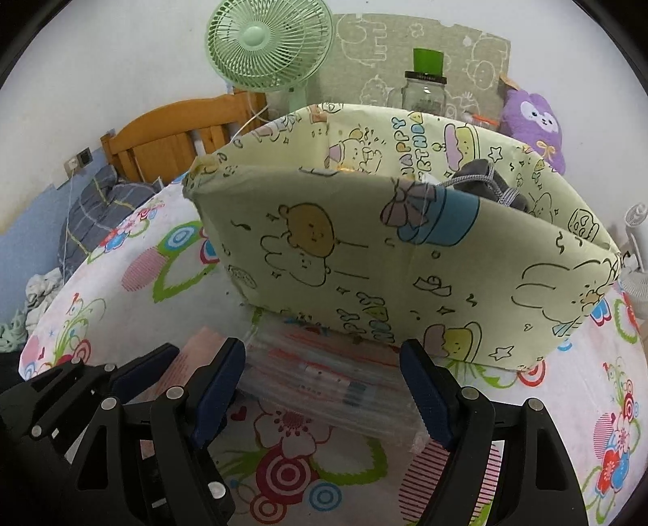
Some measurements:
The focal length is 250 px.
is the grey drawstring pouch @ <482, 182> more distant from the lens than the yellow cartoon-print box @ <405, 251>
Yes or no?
yes
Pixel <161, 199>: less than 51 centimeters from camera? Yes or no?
yes
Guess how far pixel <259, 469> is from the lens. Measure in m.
roughly 0.093 meters
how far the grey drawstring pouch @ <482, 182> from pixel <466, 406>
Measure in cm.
roughly 12.3 centimeters
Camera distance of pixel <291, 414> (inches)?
roughly 4.5 inches
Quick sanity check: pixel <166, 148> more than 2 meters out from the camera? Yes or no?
no
